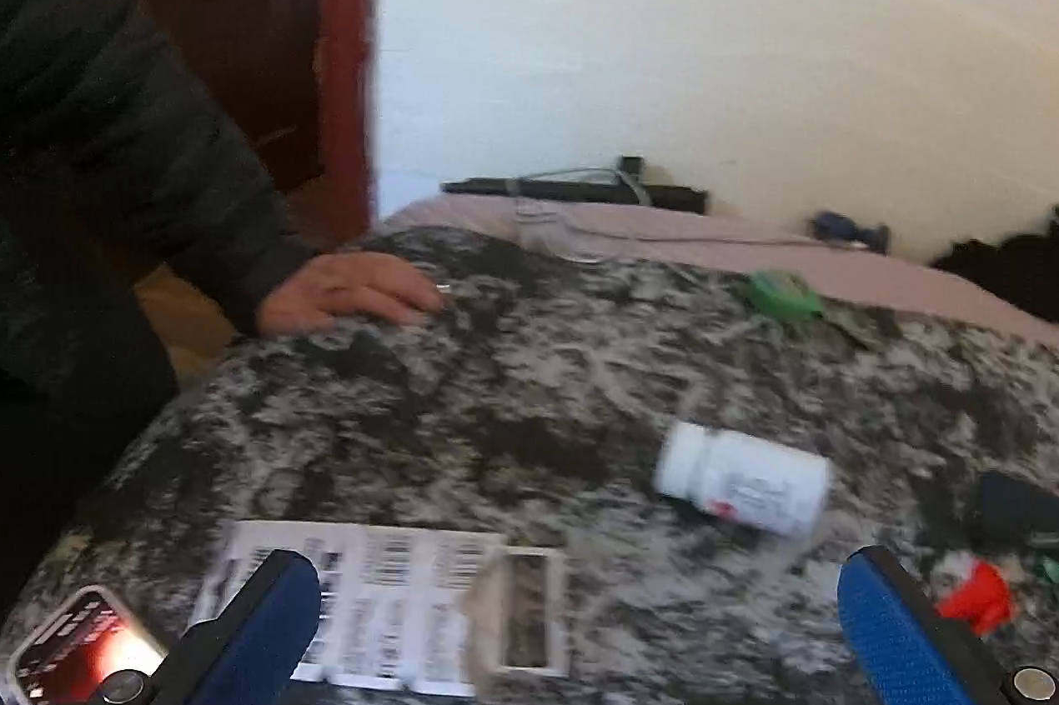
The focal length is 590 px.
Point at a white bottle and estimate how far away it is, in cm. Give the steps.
Pixel: (742, 480)
Edges: (730, 521), (755, 436)
Size in pixels = √((755 - 730)² + (521 - 436)²) = 89 px
True size ≈ 4.3 cm
Distance = focal length · true size / size in pixels = 590 · 4.3 / 89 = 28.5 cm
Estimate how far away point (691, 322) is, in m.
0.436
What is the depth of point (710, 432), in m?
0.284
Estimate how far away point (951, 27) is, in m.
0.509
